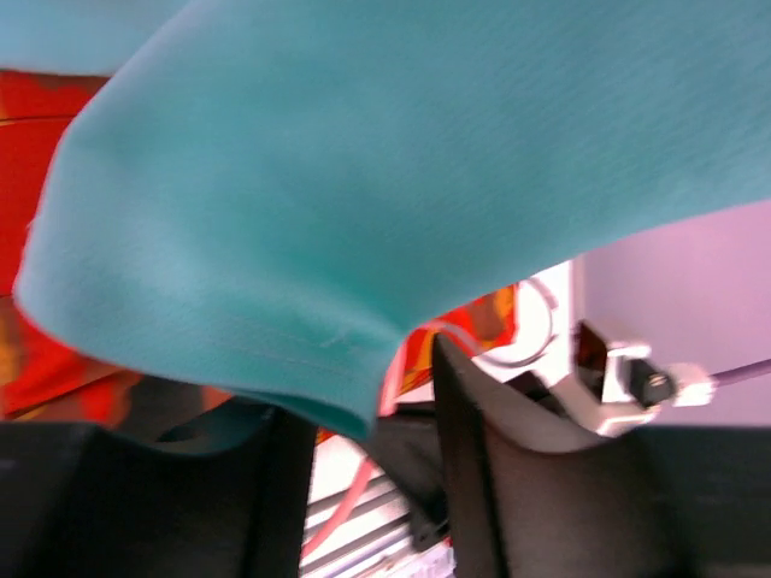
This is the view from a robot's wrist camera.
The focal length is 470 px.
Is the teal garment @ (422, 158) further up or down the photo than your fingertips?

Up.

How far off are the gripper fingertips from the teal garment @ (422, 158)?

8.0cm.

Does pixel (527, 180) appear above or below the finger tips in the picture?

Above.

